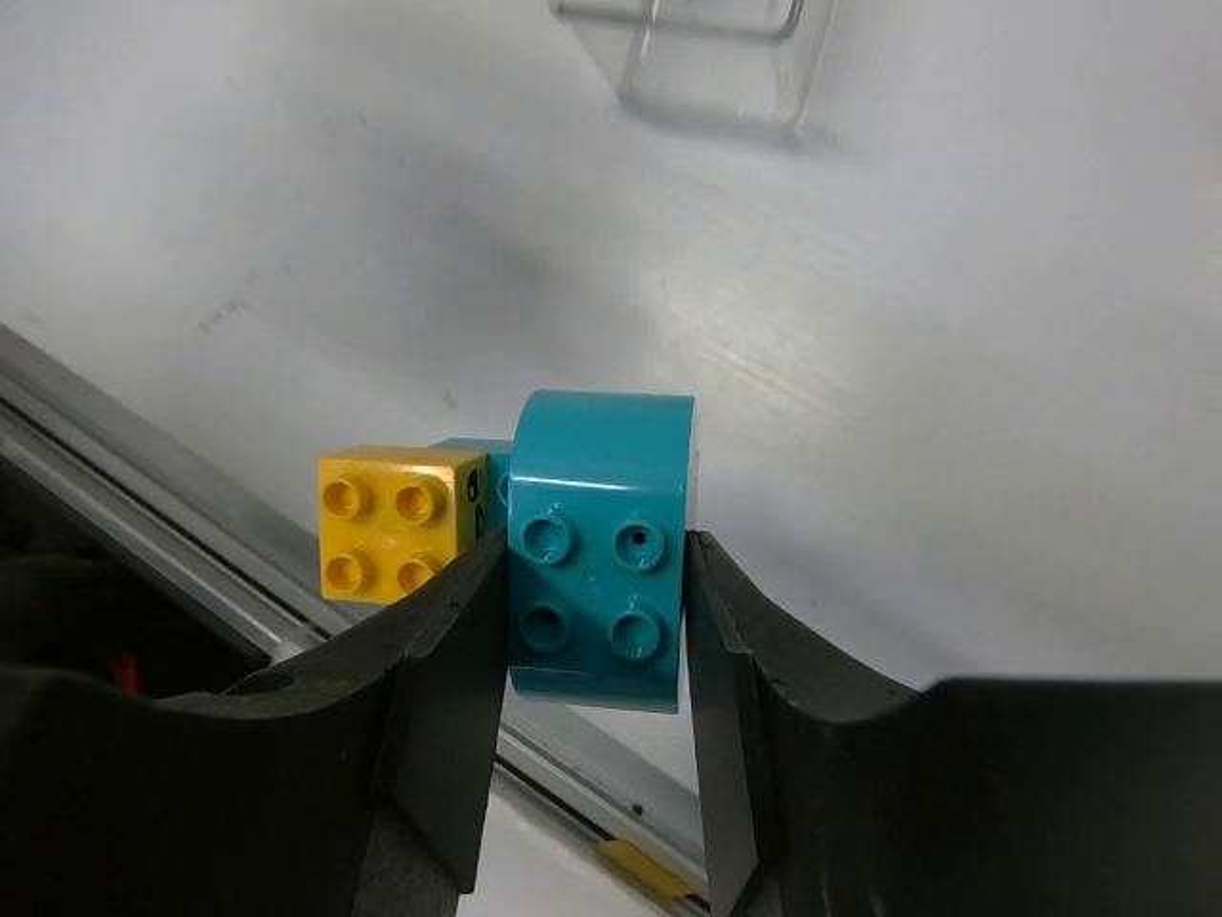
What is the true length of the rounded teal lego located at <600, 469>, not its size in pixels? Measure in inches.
2.2in
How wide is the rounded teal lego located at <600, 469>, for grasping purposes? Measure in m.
0.030m
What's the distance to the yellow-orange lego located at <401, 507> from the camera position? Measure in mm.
154mm
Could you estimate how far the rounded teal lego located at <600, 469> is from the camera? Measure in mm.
131mm
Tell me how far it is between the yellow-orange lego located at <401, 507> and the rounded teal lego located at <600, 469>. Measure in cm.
4.8cm
